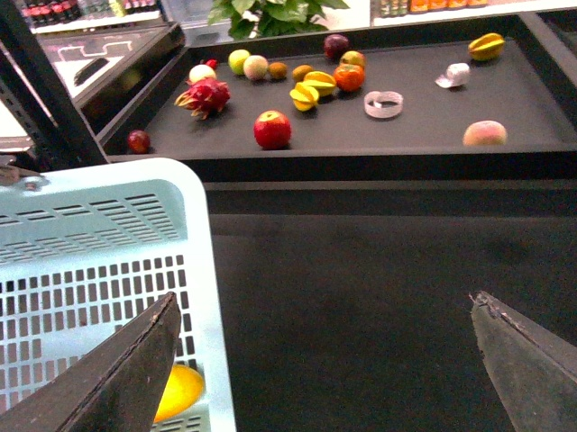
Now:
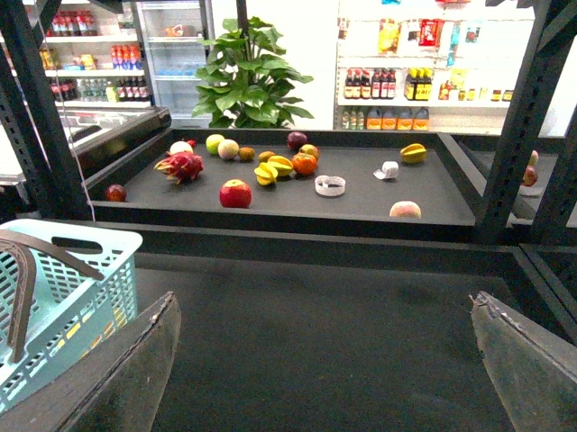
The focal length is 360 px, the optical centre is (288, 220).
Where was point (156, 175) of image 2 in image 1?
[178, 110]
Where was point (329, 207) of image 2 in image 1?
[386, 135]
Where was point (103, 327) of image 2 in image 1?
hidden
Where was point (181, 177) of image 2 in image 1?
[207, 111]
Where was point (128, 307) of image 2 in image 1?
hidden
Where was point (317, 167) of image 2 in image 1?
[365, 80]
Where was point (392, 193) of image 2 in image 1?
[463, 108]
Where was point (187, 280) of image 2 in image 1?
[232, 245]
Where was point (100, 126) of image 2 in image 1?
[107, 57]
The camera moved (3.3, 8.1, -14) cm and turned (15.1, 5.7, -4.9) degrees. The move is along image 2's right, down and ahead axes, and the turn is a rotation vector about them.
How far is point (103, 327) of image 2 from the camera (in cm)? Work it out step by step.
Match in image 1: hidden, so can't triangulate
Depth ≈ 54.9 cm
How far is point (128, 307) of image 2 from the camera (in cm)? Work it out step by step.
Match in image 1: hidden, so can't triangulate
Depth ≈ 58.9 cm
